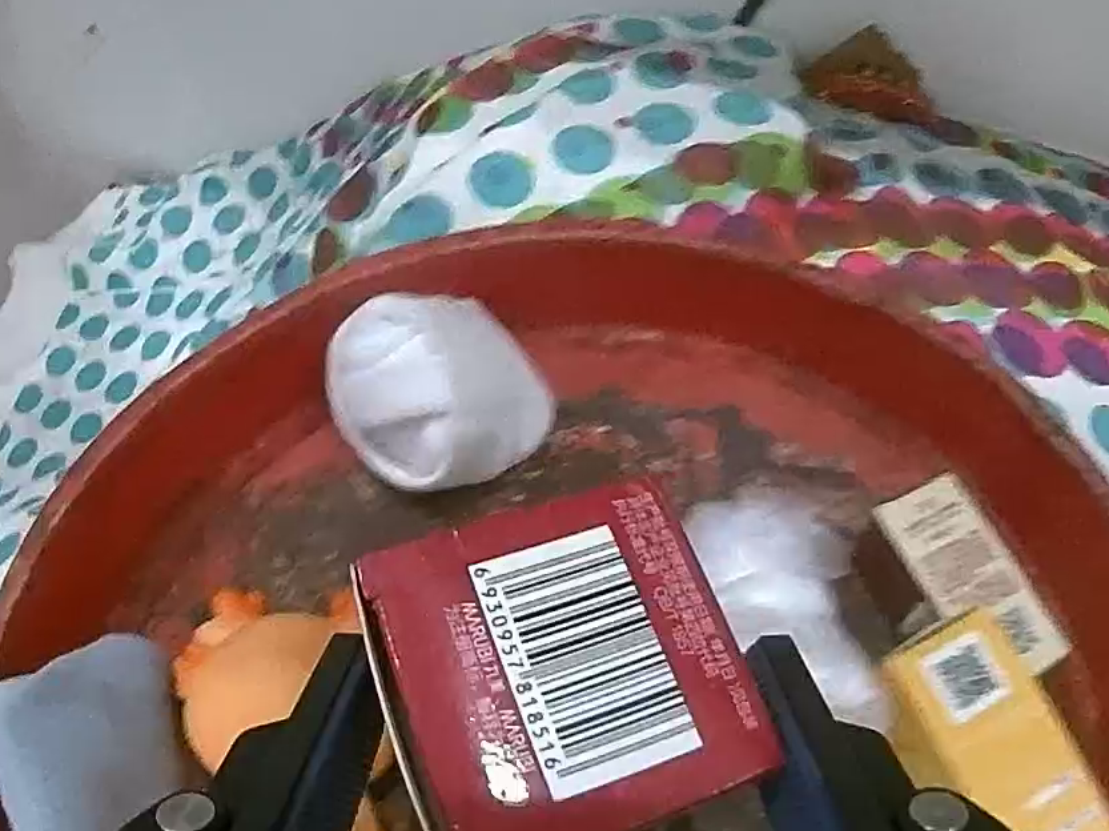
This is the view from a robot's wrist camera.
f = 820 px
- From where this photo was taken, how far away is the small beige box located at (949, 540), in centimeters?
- 20.0 centimeters
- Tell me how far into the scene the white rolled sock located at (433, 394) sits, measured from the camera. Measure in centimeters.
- 21.6 centimeters
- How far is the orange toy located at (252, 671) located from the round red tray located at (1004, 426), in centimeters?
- 21.6 centimeters
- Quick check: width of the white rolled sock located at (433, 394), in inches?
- 2.2 inches
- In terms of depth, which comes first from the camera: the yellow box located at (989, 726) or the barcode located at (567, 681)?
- The barcode
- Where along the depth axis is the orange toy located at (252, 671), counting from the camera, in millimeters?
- 169 millimeters
